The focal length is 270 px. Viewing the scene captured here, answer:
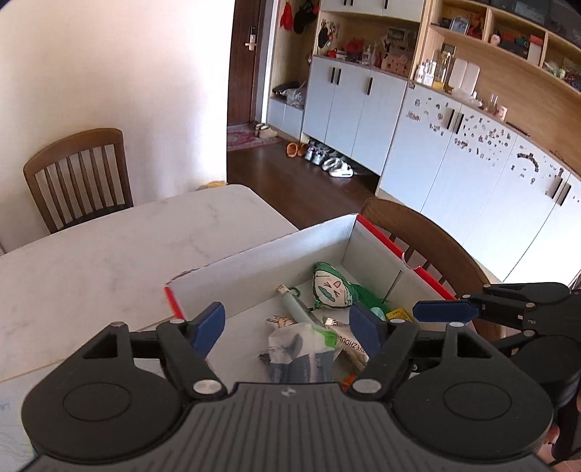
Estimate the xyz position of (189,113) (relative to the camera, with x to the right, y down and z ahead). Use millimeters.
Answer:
(-461, -596, 1095)

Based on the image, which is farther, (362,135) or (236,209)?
(362,135)

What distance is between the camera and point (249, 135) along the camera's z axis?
9.591 feet

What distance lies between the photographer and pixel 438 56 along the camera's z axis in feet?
4.78

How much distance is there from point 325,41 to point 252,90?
1117 mm

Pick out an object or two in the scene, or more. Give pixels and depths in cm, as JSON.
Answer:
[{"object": "pale green case", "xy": [299, 309], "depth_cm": 33.8}, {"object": "green-haired doll pouch", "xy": [333, 287], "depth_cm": 36.4}, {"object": "white cardboard box", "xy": [261, 267], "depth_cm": 33.9}]

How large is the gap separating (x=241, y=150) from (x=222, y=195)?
228.3cm

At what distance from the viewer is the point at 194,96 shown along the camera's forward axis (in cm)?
105.6

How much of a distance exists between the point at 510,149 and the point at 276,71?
8.373 ft

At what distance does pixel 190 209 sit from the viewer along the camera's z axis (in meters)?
0.52

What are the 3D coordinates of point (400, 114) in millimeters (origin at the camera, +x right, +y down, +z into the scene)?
(815, -933, 1703)

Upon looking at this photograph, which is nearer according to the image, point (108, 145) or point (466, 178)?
point (108, 145)

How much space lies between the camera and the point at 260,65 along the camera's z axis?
262.6cm

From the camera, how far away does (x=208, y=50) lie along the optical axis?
3.084ft

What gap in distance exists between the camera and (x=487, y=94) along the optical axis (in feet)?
4.36

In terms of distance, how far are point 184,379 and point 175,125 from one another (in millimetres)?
1276

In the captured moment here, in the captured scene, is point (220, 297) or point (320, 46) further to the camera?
point (320, 46)

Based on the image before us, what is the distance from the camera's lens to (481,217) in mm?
1469
